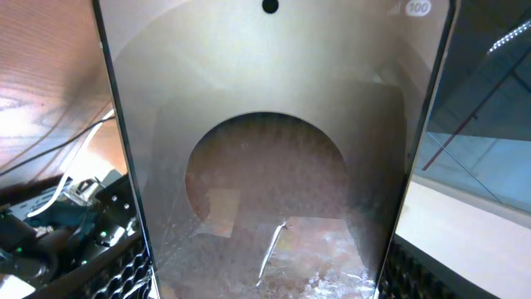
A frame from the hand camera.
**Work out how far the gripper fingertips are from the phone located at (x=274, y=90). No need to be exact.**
6 centimetres

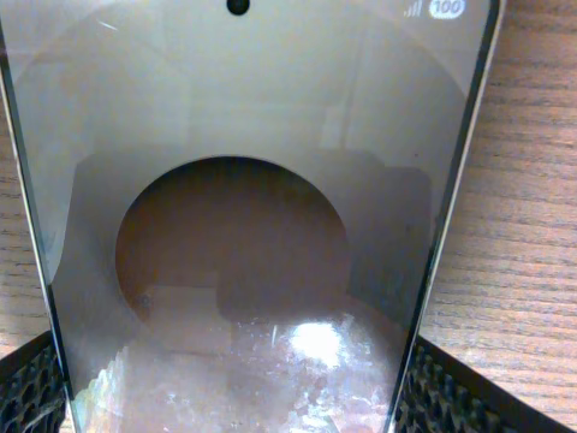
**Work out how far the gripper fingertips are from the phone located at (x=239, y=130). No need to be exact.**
6 centimetres

